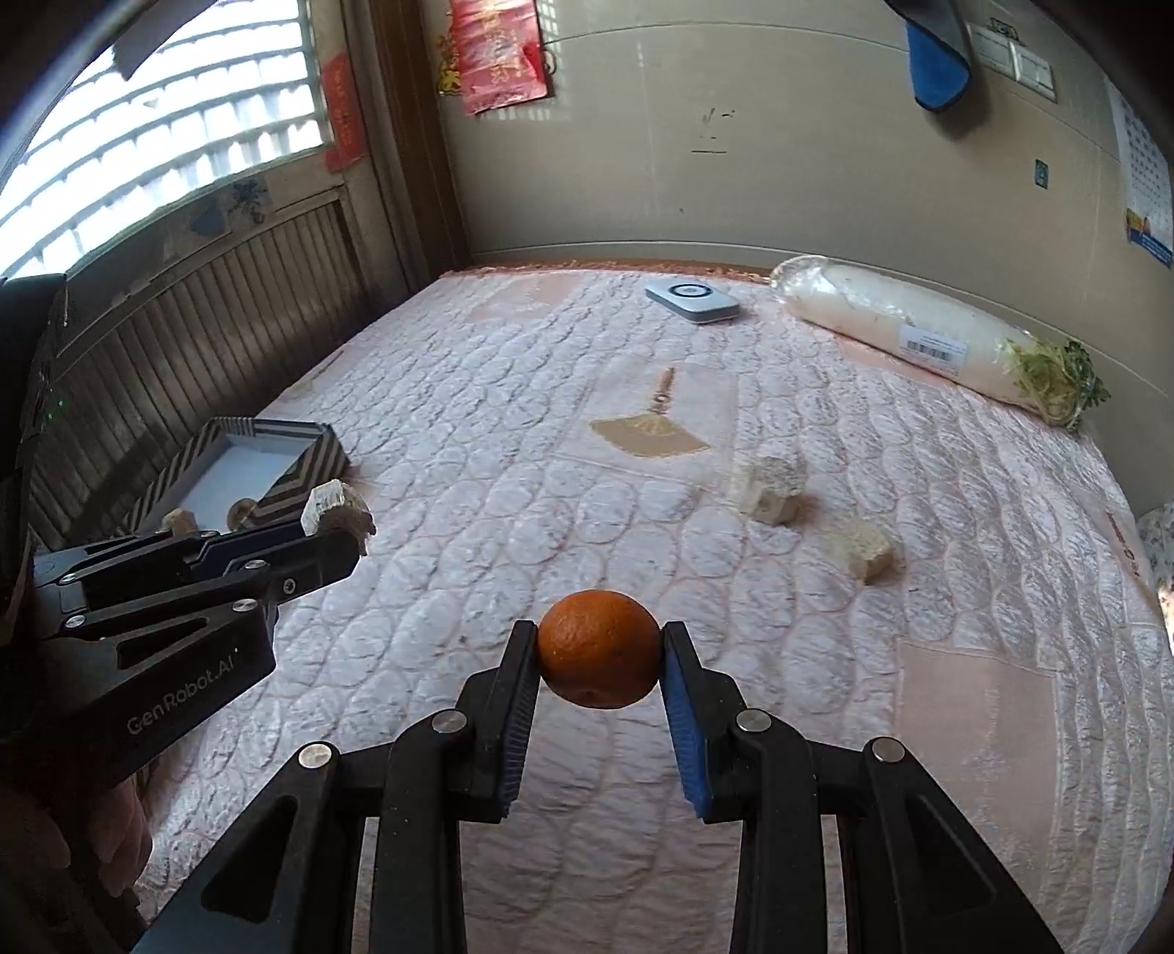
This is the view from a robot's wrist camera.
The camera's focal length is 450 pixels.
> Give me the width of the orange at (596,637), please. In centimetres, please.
Roughly 3.1 centimetres
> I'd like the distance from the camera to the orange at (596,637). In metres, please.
Roughly 0.105 metres
